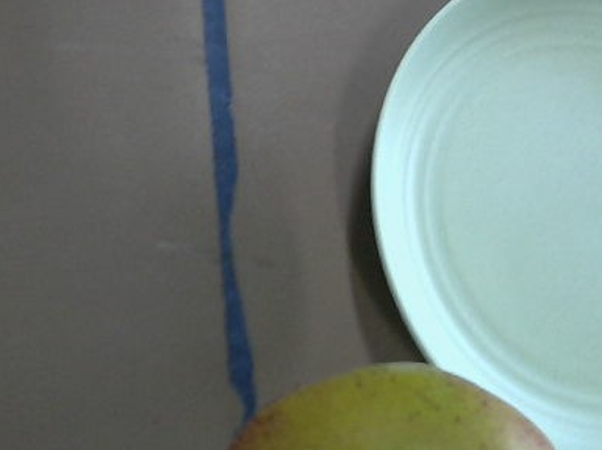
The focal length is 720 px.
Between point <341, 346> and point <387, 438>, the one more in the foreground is point <387, 438>.
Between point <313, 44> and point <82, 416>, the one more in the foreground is point <82, 416>.
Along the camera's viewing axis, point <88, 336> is 28.6 cm out.
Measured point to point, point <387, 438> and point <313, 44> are 23.2 cm apart.
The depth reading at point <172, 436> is 28.4 cm.
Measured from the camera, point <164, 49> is 31.4 cm away.
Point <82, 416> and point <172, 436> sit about 3.5 cm from each other.
